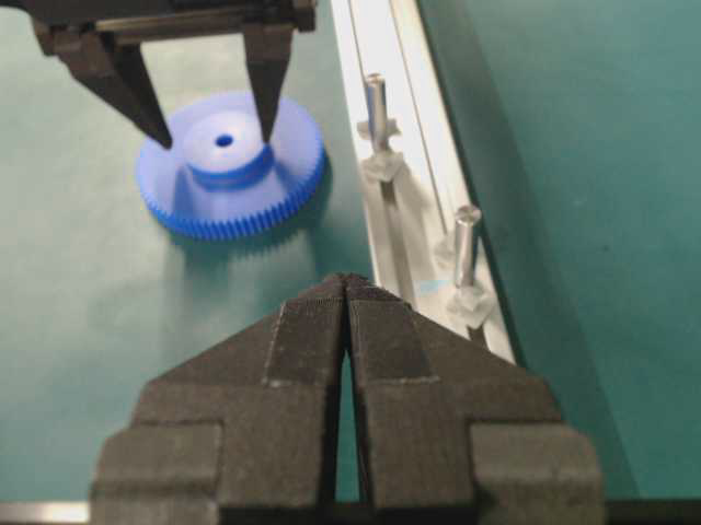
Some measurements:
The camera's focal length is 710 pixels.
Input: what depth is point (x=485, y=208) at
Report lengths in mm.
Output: ~424 millimeters
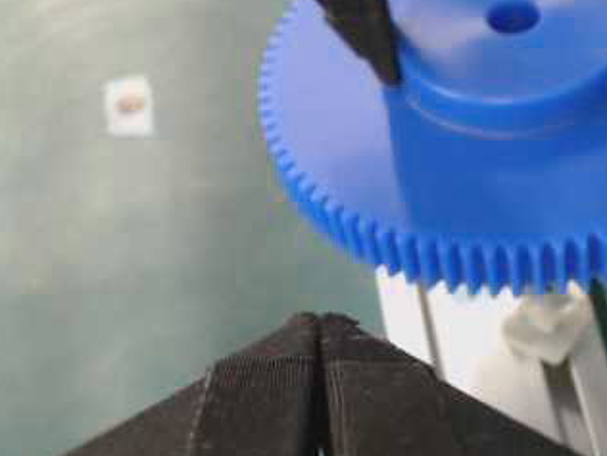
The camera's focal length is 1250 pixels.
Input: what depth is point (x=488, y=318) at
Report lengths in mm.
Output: ~364 millimeters
